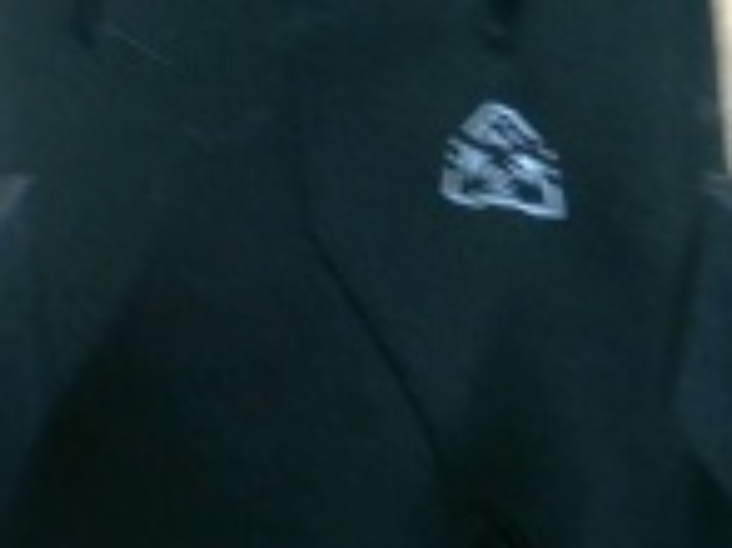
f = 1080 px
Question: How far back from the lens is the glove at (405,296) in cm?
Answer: Estimated at 14.3 cm.

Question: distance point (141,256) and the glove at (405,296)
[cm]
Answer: The distance is about 3.5 cm.

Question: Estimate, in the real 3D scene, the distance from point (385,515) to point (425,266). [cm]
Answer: 3.4 cm

